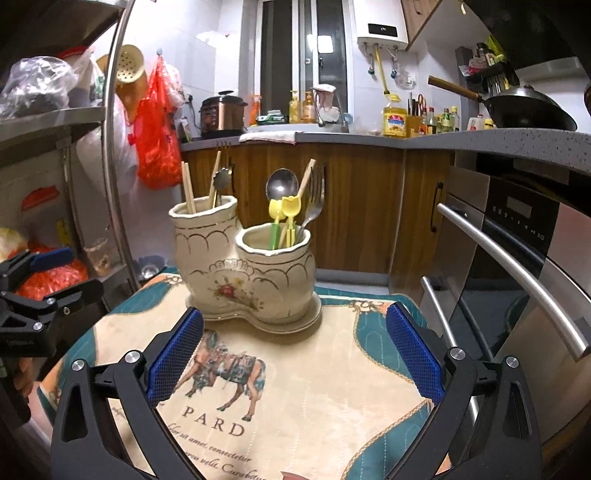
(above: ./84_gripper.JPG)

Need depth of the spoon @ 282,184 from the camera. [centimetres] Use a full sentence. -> The spoon @ 282,184 lies at roughly 27.6 centimetres from the camera.
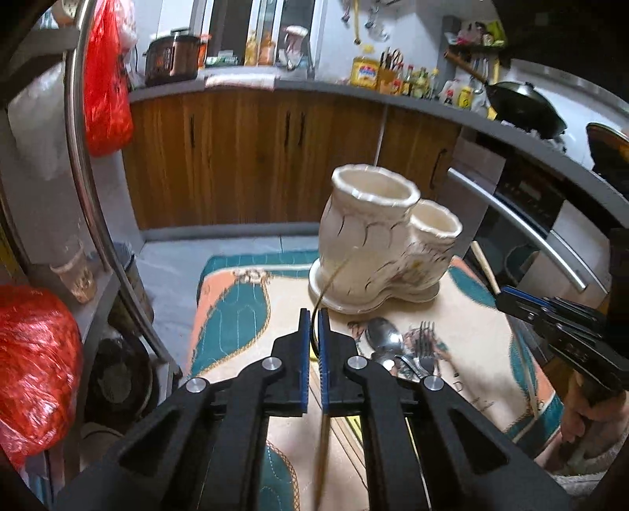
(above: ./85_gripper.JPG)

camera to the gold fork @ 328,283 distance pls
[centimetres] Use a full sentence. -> The gold fork @ 328,283 lies at roughly 26.9 centimetres from the camera.
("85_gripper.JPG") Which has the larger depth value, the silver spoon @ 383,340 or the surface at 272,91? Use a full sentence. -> Of the silver spoon @ 383,340 and the surface at 272,91, the more remote from the camera is the surface at 272,91.
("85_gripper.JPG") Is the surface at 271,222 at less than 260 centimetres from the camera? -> yep
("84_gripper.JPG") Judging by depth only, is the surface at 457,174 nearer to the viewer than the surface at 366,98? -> yep
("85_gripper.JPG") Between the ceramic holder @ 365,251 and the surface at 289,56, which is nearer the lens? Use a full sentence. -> When the surface at 289,56 and the ceramic holder @ 365,251 are compared by distance to the camera, the closer is the ceramic holder @ 365,251.
